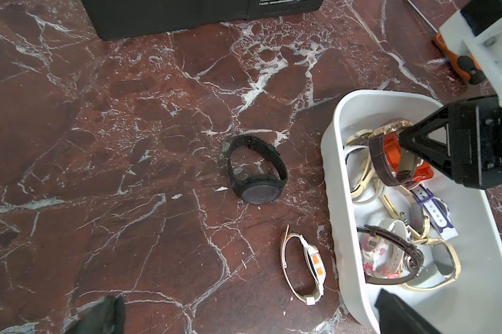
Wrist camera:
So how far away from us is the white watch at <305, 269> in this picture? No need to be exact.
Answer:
about 11 inches
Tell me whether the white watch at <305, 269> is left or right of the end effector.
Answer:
right
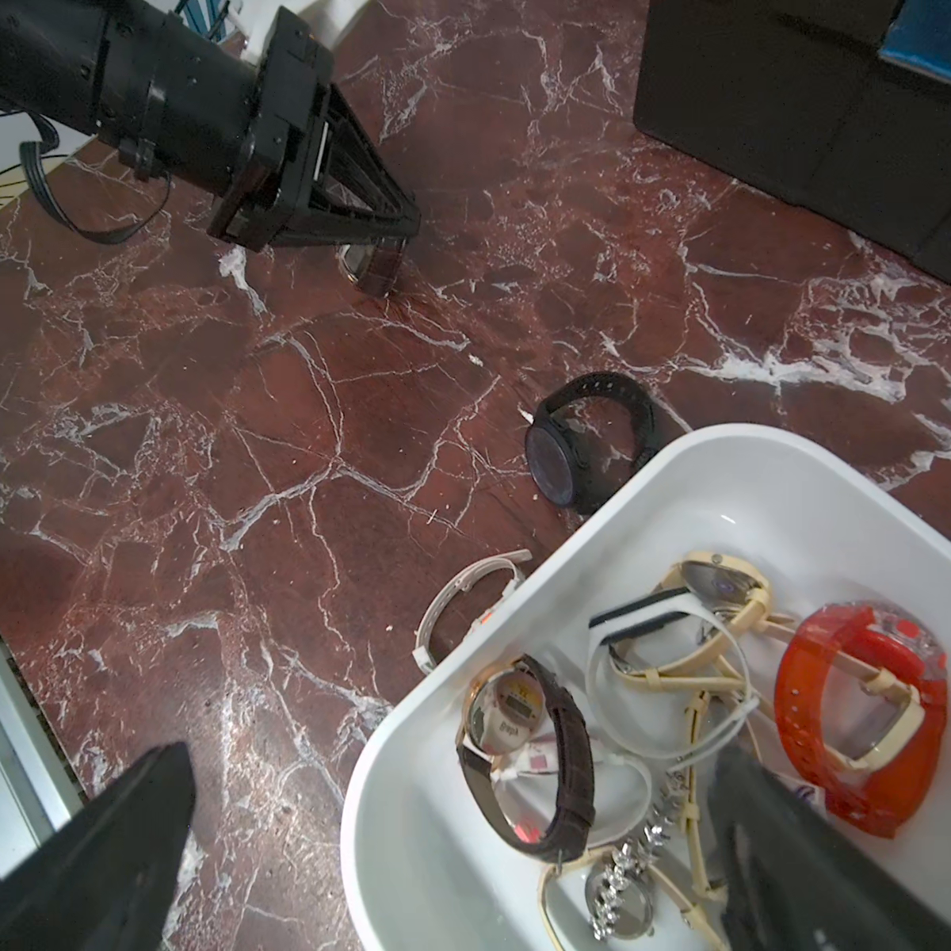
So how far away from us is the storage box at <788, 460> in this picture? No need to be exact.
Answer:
about 9 inches
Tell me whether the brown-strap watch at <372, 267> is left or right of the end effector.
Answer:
left
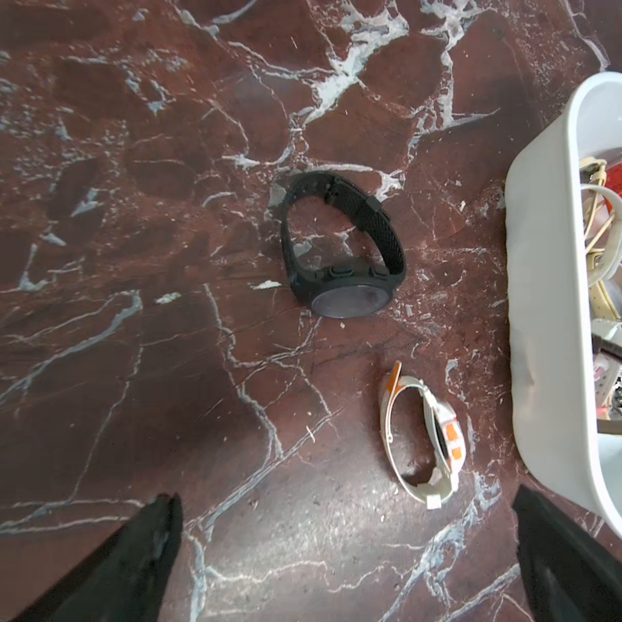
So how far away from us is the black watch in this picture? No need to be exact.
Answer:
about 8 inches
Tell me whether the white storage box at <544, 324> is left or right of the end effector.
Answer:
right
